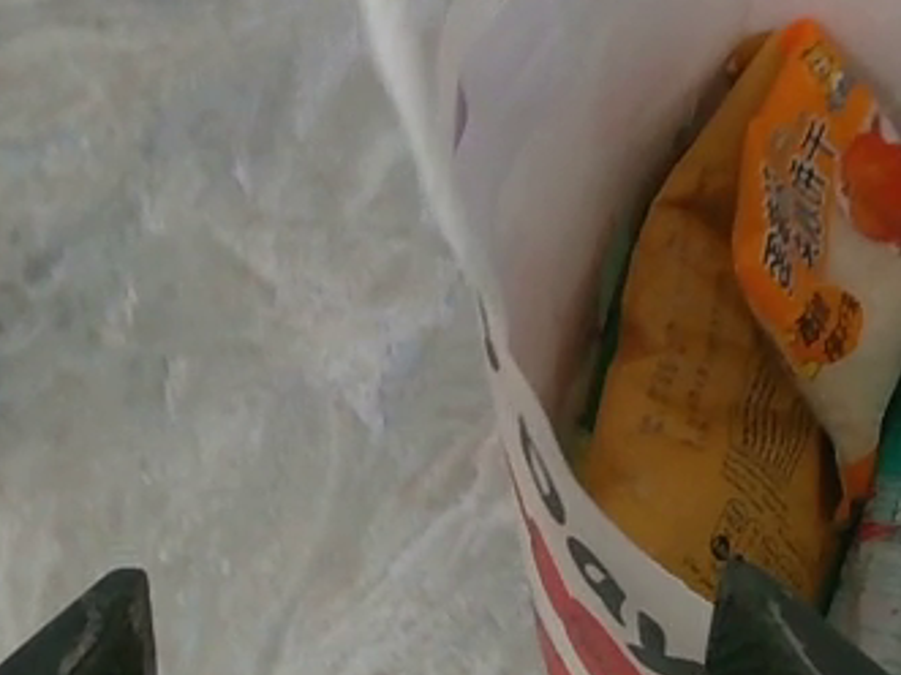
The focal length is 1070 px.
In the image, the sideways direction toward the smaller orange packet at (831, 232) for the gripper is right.
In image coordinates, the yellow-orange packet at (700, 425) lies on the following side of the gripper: right.
